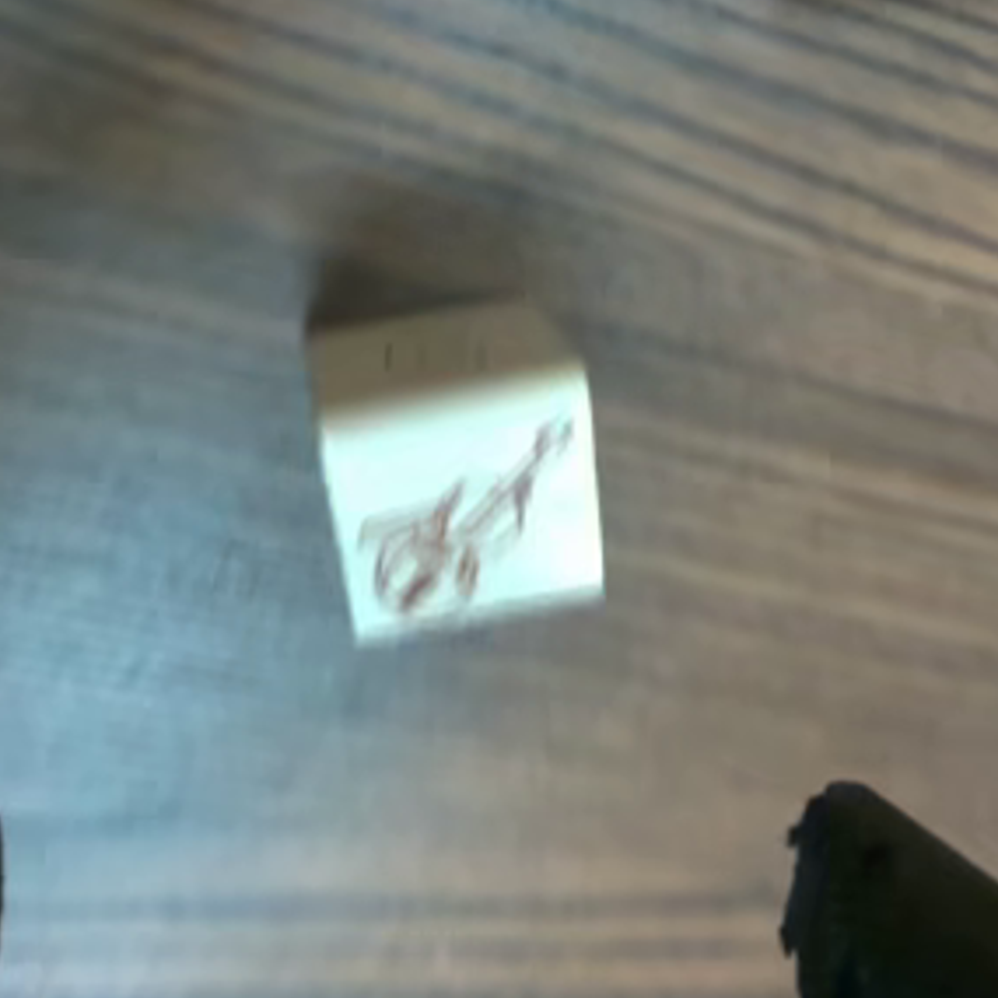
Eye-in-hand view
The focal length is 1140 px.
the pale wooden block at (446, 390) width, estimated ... 2.9 centimetres
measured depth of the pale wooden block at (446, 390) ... 12.5 centimetres
